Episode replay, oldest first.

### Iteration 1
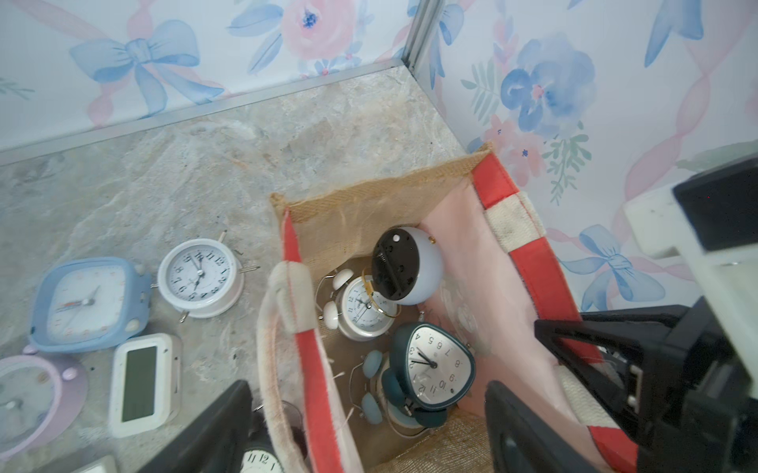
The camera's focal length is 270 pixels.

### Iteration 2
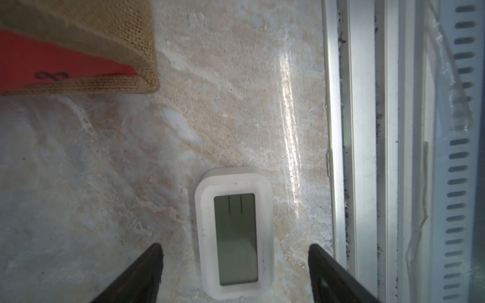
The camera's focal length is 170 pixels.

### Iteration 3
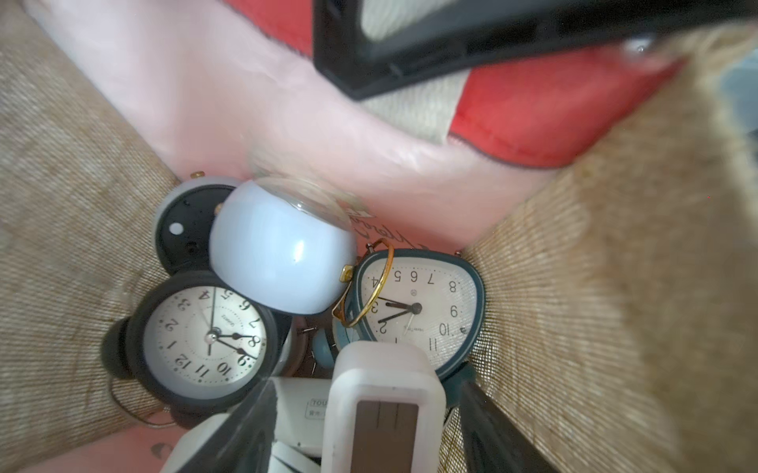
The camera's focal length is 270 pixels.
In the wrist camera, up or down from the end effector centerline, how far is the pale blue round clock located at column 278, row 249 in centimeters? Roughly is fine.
Up: 2 cm.
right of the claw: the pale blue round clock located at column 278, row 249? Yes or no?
No.
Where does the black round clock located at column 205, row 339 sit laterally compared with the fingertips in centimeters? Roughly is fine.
Left: 10 cm.
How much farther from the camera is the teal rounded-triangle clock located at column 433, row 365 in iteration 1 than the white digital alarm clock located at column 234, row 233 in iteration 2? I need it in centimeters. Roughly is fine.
17 cm.
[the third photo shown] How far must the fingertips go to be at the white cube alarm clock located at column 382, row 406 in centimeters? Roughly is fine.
Roughly 3 cm.
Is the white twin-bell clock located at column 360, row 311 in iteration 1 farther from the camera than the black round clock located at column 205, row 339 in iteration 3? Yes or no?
Yes.
